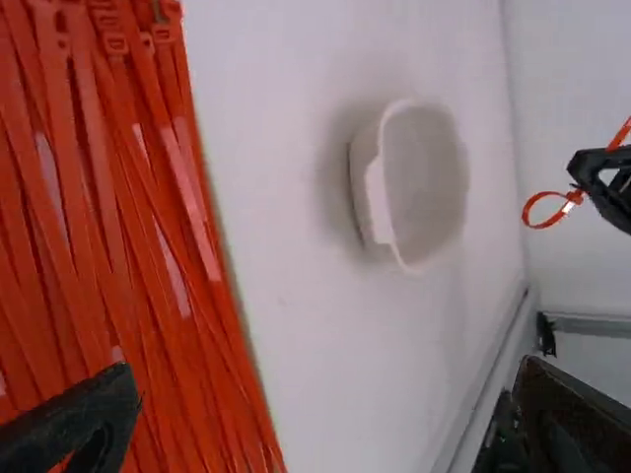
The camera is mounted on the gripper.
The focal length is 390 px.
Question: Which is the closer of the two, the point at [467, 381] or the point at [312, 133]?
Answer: The point at [312, 133], it seems.

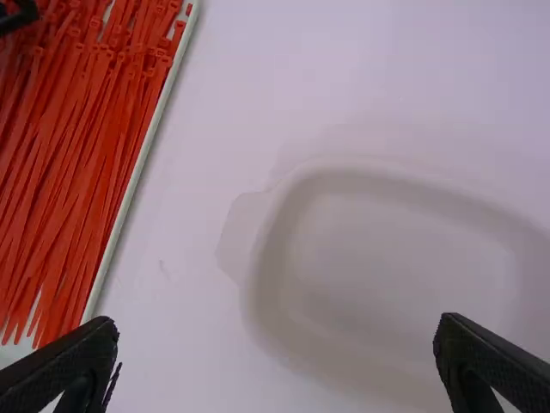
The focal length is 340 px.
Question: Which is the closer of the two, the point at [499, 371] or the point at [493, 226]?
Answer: The point at [499, 371], it seems.

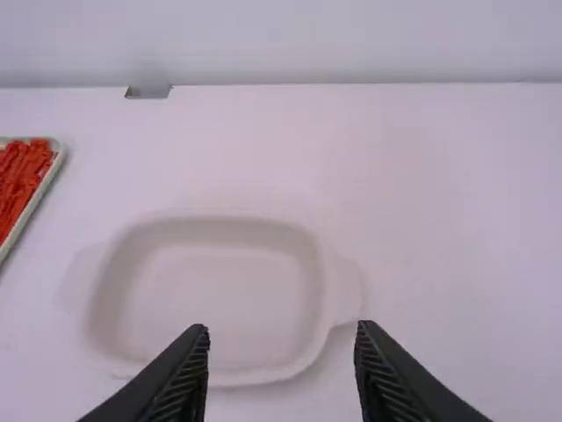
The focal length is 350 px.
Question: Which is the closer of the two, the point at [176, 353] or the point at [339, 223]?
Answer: The point at [176, 353], it seems.

